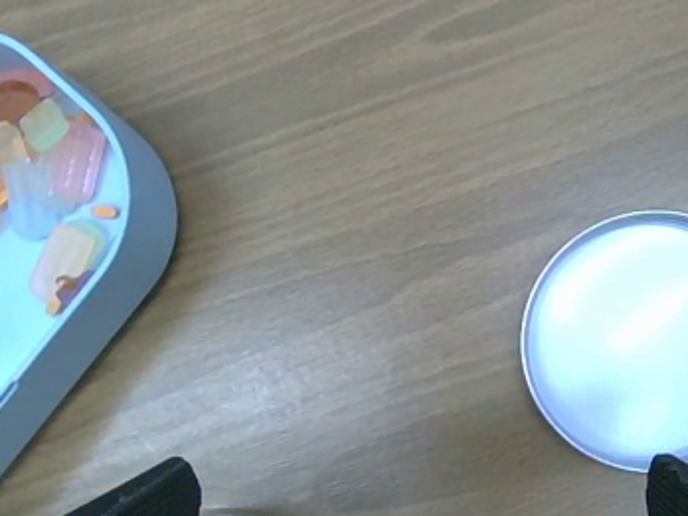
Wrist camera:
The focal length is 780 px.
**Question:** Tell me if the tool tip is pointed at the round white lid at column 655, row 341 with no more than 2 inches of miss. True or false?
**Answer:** False

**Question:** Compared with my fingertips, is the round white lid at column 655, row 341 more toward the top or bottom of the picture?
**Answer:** Top

